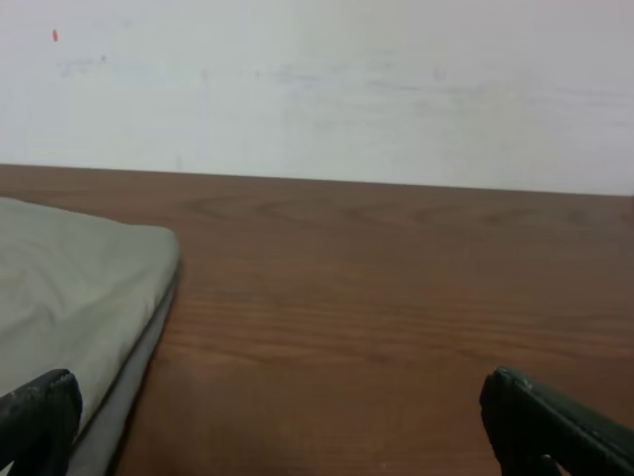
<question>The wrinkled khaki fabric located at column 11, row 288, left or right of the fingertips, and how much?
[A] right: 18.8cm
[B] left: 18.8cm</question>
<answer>[B] left: 18.8cm</answer>
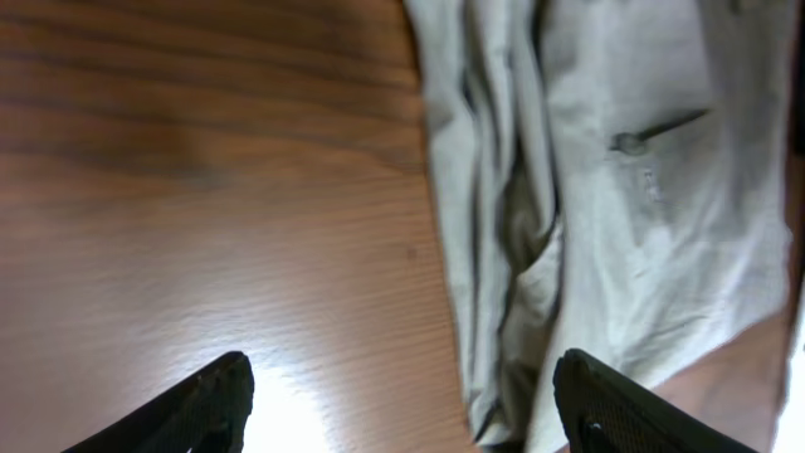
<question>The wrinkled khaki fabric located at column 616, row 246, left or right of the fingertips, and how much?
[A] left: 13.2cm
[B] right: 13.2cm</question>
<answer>[B] right: 13.2cm</answer>
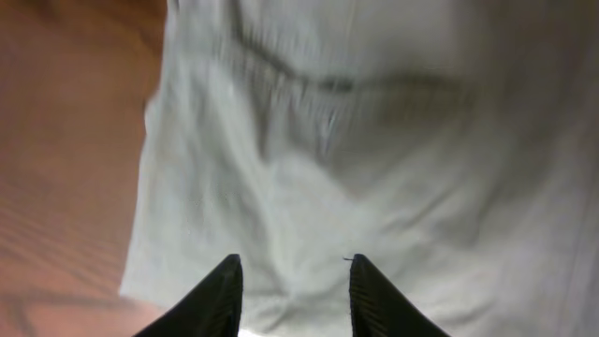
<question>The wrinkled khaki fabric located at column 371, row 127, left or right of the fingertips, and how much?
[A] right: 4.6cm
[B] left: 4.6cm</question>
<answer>[A] right: 4.6cm</answer>
